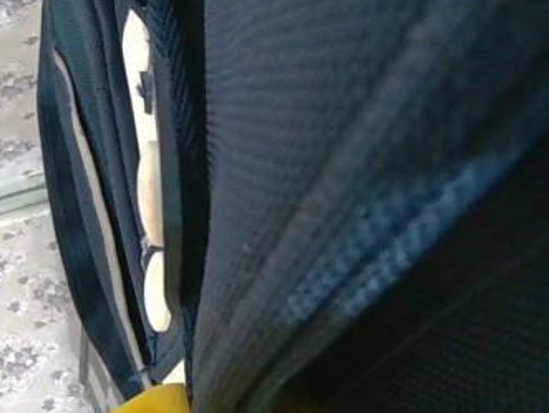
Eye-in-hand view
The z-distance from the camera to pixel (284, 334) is 64 millimetres.
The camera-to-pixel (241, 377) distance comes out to 70 millimetres.
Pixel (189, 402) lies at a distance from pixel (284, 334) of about 25 millimetres.
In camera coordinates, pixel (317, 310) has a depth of 62 millimetres.
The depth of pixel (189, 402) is 82 millimetres.
